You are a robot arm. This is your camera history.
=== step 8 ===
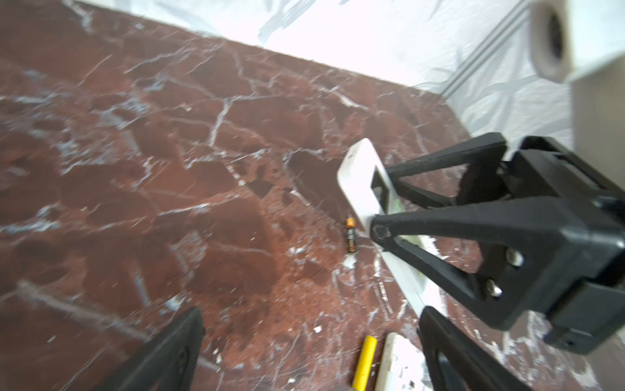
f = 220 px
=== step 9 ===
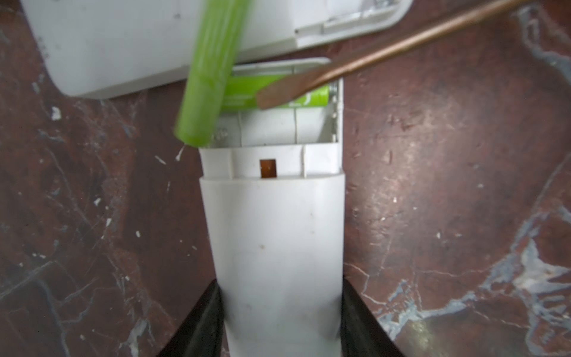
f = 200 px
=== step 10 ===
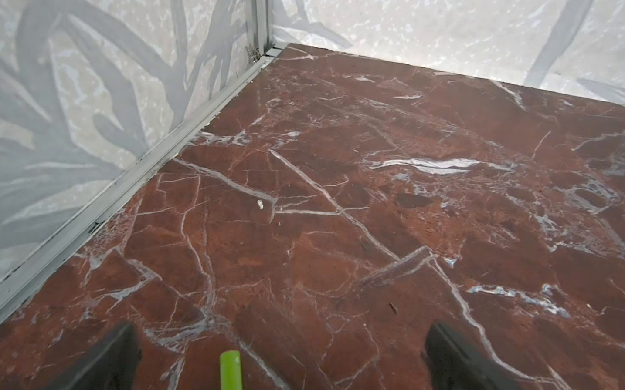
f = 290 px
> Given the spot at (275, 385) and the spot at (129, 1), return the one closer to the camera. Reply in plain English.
The spot at (275, 385) and the spot at (129, 1) differ in depth, and the closer of them is the spot at (275, 385).
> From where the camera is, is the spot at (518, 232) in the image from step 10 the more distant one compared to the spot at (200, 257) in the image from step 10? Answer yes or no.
yes
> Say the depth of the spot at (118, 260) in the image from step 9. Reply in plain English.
In camera coordinates, the spot at (118, 260) in the image from step 9 has a depth of 113 mm.
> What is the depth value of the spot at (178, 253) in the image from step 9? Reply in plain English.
The distance between the lens and the spot at (178, 253) in the image from step 9 is 105 mm.
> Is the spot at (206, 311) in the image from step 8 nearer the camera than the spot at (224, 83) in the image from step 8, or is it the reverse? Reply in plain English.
Weighing the spot at (206, 311) in the image from step 8 against the spot at (224, 83) in the image from step 8 for camera distance, the nearer is the spot at (206, 311) in the image from step 8.
